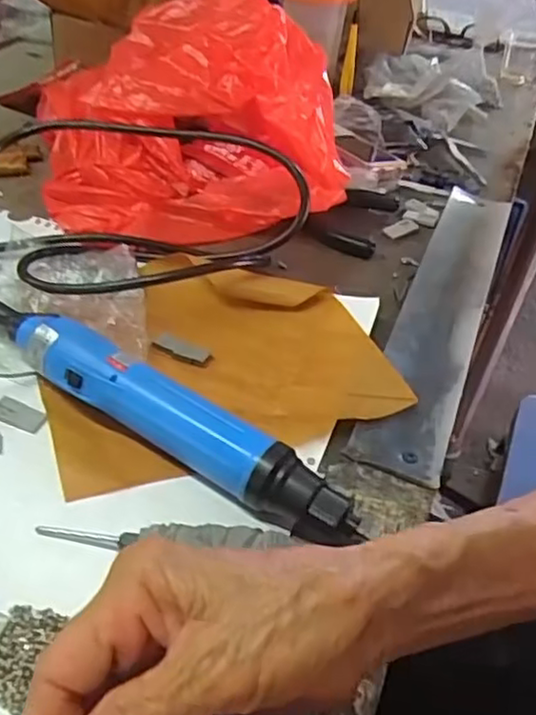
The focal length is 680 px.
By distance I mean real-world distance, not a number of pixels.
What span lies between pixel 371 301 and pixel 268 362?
3.35 inches

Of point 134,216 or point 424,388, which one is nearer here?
point 424,388

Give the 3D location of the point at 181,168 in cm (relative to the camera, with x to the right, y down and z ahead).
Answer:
(-7.2, -15.6, 55.7)

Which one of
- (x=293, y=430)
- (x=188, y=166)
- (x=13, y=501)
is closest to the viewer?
(x=13, y=501)

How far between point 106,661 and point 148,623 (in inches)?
0.69

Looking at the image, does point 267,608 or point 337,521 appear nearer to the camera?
point 267,608

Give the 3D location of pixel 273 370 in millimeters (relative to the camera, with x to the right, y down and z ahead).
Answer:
(3, 8, 410)

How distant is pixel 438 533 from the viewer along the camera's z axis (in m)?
0.243

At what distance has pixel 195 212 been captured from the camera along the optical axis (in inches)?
20.78

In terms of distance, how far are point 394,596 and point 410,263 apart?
13.45 inches

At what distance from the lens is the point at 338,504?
1.041 ft

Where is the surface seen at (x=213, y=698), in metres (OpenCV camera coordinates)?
(-0.015, 0.092, 0.190)

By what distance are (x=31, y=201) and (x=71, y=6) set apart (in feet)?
1.030

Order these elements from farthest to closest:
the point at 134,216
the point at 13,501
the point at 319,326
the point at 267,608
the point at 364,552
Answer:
1. the point at 134,216
2. the point at 319,326
3. the point at 13,501
4. the point at 364,552
5. the point at 267,608

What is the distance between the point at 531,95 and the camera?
832 millimetres

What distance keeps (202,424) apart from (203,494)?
3.5cm

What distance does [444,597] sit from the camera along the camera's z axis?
24.0 cm

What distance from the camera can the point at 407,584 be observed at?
0.731ft

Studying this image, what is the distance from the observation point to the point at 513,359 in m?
1.483

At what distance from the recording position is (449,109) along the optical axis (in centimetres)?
73.8

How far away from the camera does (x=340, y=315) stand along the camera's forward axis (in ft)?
1.464

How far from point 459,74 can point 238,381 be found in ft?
1.757

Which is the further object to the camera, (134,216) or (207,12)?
(207,12)
